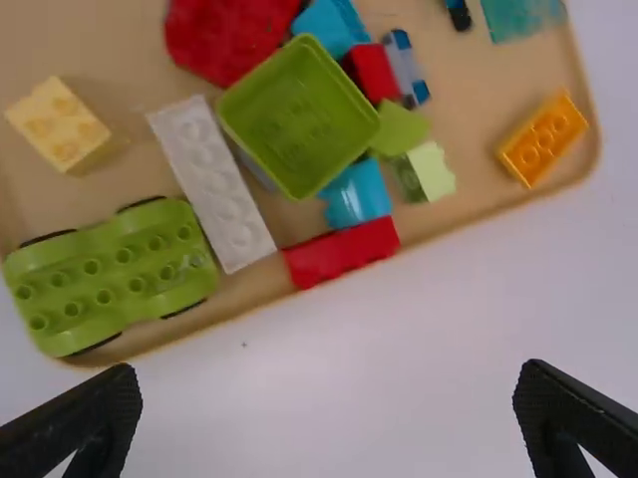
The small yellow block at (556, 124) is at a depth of 25.5 cm.
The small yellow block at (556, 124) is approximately 3.2 cm in width.
